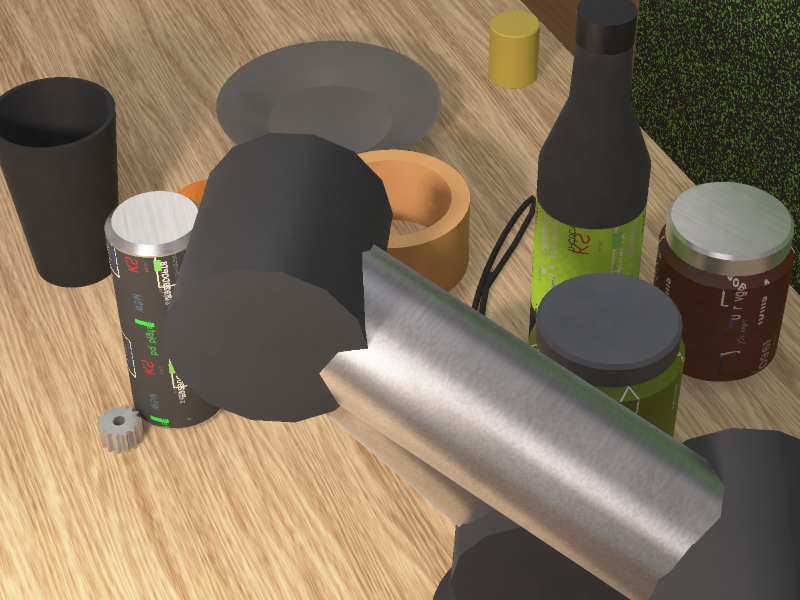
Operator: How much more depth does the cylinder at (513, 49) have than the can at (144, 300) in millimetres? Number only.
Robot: 296
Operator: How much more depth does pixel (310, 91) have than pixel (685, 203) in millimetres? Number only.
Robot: 250
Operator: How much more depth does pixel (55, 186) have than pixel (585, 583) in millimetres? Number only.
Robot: 258
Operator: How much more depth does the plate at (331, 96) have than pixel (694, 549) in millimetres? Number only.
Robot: 570
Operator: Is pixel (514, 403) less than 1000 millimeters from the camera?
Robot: Yes.
